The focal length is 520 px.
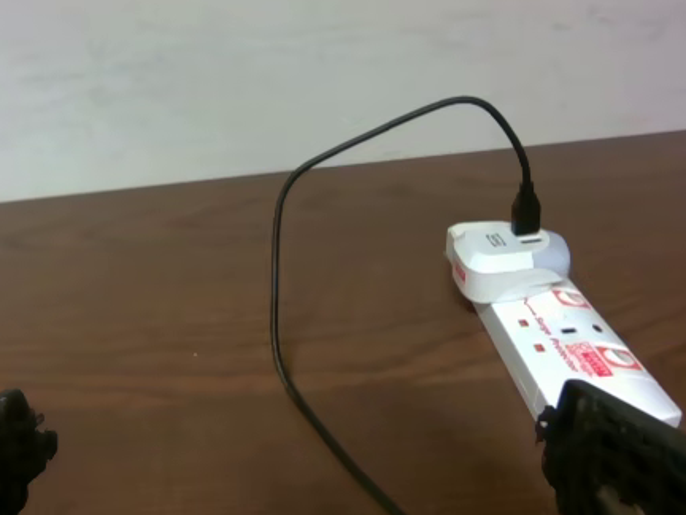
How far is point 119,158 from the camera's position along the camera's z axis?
580 millimetres

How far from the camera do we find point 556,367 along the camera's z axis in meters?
0.298

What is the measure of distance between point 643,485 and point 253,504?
22.2 centimetres

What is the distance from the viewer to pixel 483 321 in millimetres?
359

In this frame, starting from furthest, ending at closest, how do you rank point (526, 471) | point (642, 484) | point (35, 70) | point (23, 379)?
point (35, 70)
point (23, 379)
point (526, 471)
point (642, 484)

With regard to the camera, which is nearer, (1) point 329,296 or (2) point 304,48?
(1) point 329,296

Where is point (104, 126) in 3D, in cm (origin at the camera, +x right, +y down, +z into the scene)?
(-27.3, -15.0, 55.8)

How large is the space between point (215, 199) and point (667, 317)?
0.416 m

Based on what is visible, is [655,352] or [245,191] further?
[245,191]

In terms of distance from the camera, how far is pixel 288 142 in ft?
1.964

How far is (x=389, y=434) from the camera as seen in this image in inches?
11.34

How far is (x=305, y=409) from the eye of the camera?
0.995 ft

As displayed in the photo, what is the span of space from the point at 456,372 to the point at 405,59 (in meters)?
0.375

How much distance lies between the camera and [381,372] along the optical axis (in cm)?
32.6

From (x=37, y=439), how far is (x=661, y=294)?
40.7 cm

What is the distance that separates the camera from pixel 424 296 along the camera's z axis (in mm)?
386

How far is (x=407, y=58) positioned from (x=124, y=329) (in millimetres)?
405

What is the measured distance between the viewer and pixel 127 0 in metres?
0.495

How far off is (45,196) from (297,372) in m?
0.450

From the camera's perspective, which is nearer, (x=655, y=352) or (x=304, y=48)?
(x=655, y=352)

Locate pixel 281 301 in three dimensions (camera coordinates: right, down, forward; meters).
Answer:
(-0.048, 0.034, 0.395)

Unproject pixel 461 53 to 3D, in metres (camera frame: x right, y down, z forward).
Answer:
(0.126, -0.221, 0.570)

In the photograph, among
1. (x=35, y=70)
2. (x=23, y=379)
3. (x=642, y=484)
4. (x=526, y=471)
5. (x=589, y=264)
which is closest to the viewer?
(x=642, y=484)
